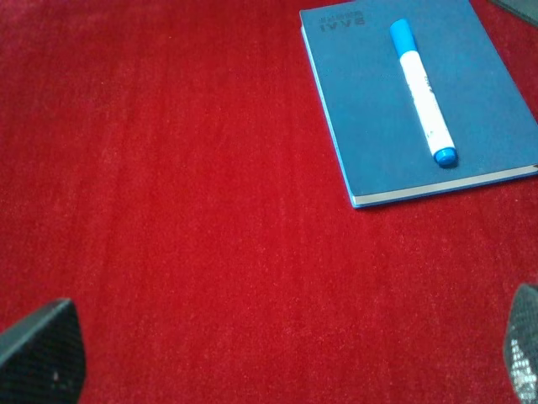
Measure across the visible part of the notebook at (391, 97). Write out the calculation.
Real span ≈ 15.4 cm
Edges: (324, 111), (510, 75)
Span in the image = √((510 - 324)² + (111 - 75)²) = 189 px
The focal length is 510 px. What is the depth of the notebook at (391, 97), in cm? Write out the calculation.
Depth = focal length × real span / span in the image = 510 × 15.4 / 189 = 41.6 cm
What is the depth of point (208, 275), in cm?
36.7
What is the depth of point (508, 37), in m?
0.45
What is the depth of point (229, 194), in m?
0.40
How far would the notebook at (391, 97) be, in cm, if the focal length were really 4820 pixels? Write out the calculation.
Depth = focal length × real span / span in the image = 4820 × 15.4 / 189 = 392.7 cm
